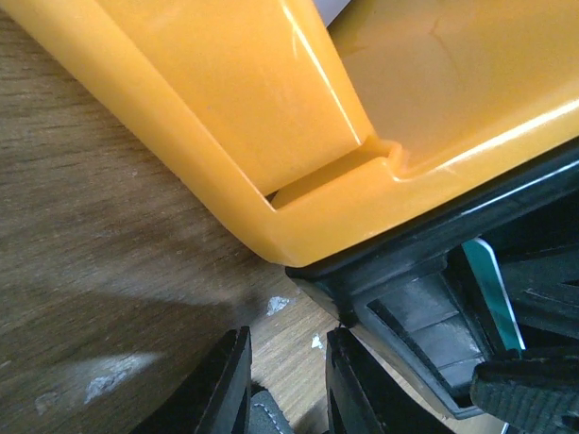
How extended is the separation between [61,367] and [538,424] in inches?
3.78

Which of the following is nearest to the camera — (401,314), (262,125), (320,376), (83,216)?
(262,125)

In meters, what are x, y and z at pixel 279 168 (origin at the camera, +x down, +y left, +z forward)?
(-0.007, 0.001, 0.053)

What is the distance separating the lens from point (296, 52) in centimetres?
4.5

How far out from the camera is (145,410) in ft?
0.268

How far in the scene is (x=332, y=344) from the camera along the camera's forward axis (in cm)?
8.6

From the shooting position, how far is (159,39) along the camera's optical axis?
4.1 centimetres

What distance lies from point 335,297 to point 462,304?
0.146 feet

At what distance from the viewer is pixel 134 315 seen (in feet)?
0.256

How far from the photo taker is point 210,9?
0.041m

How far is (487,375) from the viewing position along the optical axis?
2.91 inches

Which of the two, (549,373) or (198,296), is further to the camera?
(198,296)

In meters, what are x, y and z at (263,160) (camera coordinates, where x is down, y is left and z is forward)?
(-0.008, 0.004, 0.052)

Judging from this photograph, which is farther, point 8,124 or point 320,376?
point 320,376

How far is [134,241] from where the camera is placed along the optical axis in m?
0.077

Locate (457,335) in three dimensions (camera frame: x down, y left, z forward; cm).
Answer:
(3.2, -4.6, 10.1)

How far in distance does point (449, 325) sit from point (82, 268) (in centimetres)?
8.9

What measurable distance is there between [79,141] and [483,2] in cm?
7.6

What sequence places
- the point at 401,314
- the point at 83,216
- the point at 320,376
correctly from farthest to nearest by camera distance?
1. the point at 320,376
2. the point at 401,314
3. the point at 83,216

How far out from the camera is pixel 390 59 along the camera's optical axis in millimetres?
68

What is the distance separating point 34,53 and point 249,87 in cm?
4.3

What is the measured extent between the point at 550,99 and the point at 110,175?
0.242ft
